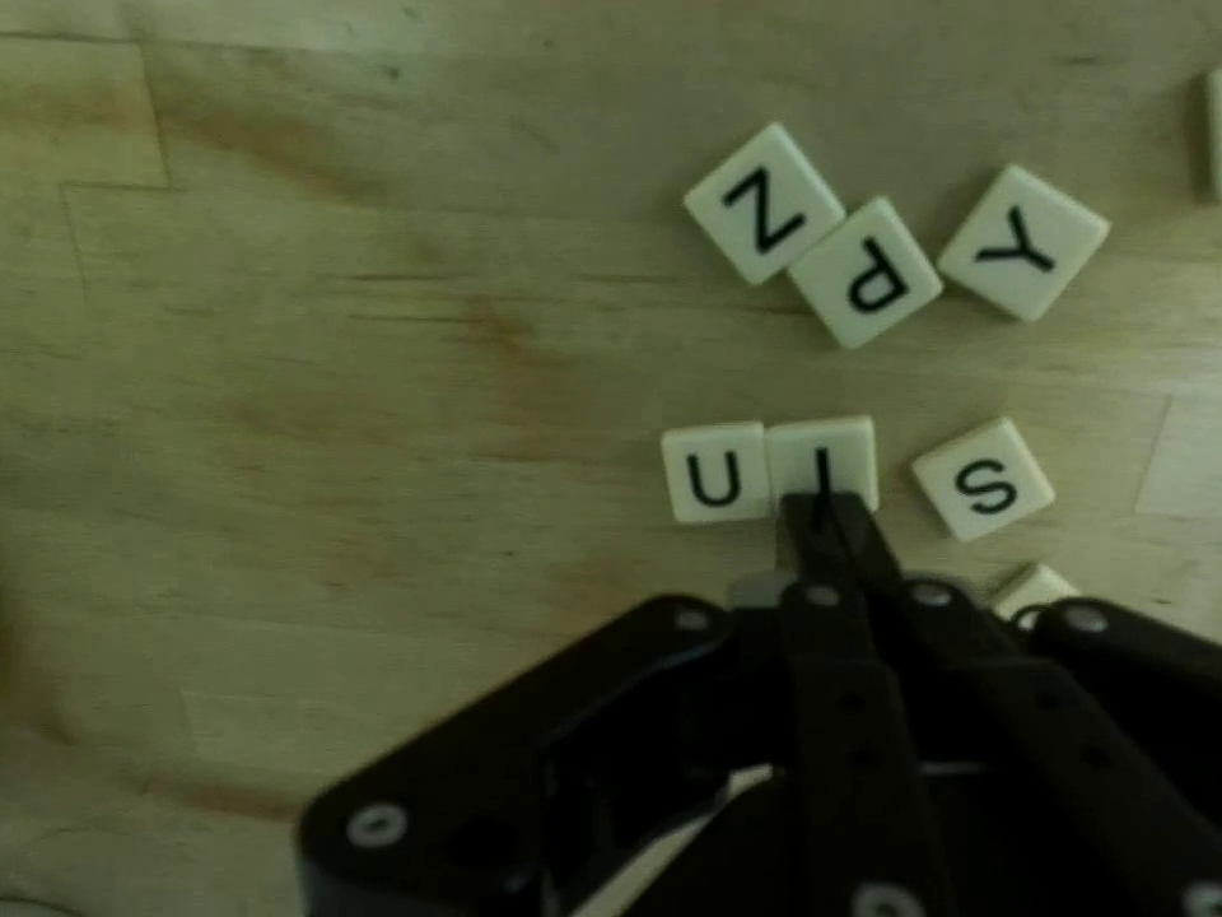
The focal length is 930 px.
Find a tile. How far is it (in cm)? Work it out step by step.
Position in the image: (1029, 237)
Edges: (975, 210), (1071, 279)
Span in the image = sqrt((1071 - 975)**2 + (279 - 210)**2) = 118 px
Physical span ~ 1.9 cm
Depth = focal length * physical span / span in the image = 930 * 1.9 / 118 = 15.0 cm
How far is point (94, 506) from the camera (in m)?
0.195
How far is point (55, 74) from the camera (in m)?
0.152
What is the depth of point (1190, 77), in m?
0.134
